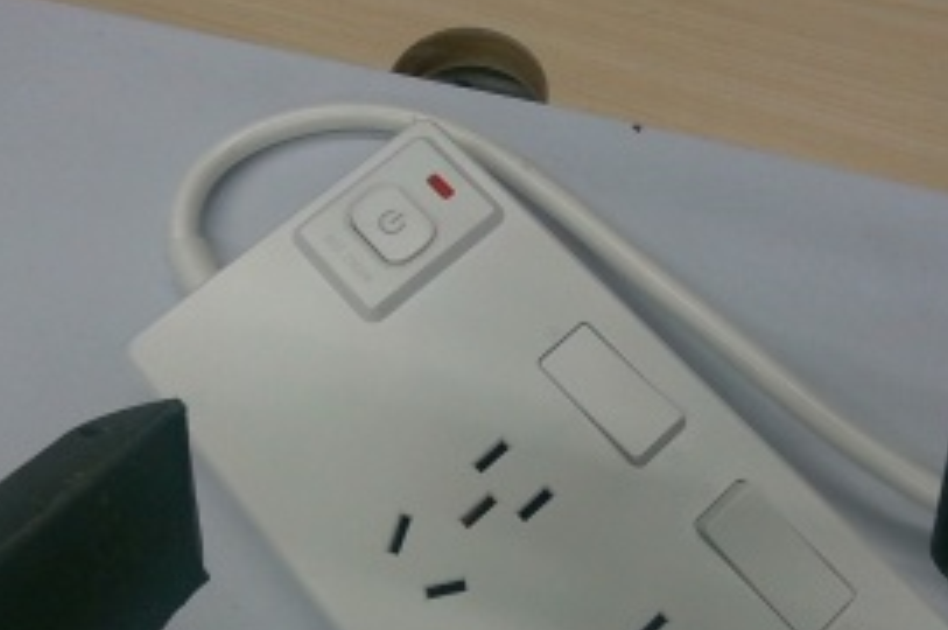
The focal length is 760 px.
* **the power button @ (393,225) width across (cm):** 1.2
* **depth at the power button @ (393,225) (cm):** 16.3
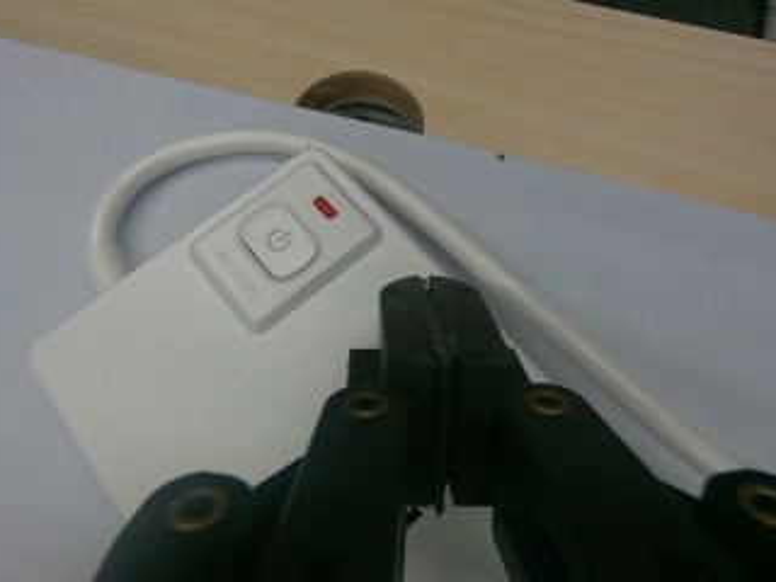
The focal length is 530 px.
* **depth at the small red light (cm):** 12.6
